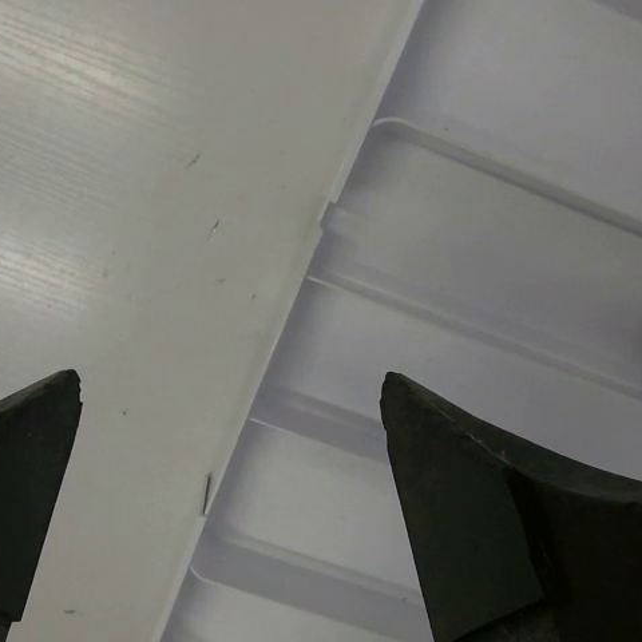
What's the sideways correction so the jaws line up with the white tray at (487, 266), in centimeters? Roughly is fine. 13 to the right
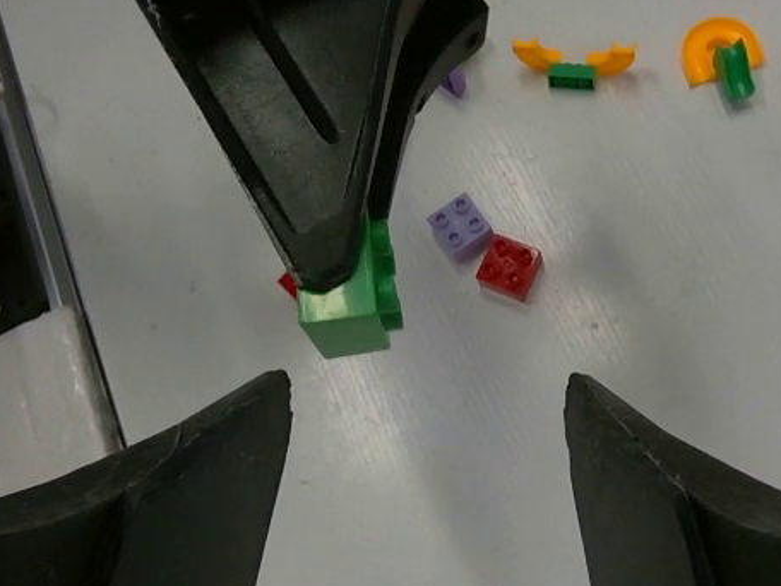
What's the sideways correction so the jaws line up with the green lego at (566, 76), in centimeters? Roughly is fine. 8 to the right
